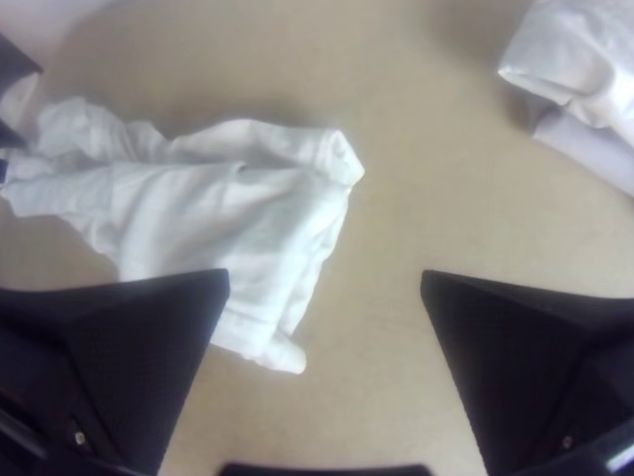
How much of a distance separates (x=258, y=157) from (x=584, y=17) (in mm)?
263

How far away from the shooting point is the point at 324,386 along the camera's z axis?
8.52 inches

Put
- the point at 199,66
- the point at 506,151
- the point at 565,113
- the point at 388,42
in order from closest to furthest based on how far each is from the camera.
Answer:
the point at 565,113 < the point at 506,151 < the point at 388,42 < the point at 199,66

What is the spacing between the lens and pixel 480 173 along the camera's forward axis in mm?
218

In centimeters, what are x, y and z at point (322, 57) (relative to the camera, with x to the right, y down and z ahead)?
(0.5, -16.8, 27.8)

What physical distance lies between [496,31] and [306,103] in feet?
0.657

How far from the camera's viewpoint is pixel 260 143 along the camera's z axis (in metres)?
0.237

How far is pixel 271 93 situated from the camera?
28.4cm

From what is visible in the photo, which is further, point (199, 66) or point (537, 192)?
point (199, 66)

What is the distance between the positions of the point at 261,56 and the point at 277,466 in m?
0.374

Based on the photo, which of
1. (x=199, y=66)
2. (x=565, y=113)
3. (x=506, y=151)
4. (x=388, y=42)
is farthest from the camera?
(x=199, y=66)

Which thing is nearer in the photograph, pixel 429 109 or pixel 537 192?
pixel 537 192

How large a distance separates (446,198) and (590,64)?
14.1 centimetres

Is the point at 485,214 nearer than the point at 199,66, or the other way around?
the point at 485,214

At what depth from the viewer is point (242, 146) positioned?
242 millimetres

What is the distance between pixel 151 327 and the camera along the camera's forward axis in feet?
0.228

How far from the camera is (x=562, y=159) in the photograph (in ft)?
0.655

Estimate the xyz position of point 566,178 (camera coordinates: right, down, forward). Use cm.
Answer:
(19.0, -3.9, 19.7)

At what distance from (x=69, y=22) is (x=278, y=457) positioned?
115.2cm

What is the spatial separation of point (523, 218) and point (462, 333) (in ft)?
0.540

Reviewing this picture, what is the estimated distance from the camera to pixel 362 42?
27.1cm

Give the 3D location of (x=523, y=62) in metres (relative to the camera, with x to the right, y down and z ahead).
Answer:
(0.143, -0.116, 0.172)

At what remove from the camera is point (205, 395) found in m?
0.237
